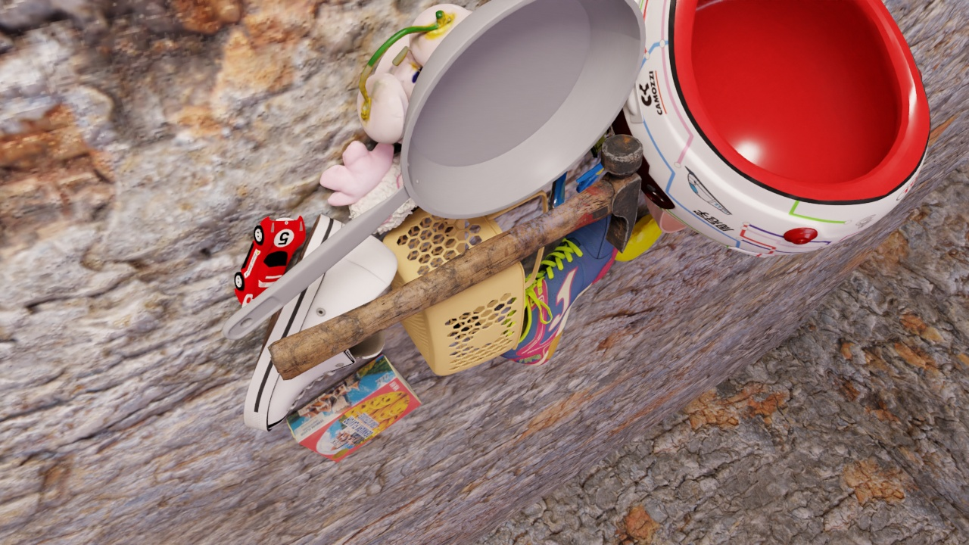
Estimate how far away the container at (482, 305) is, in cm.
71.0
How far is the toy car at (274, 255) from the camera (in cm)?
58.3
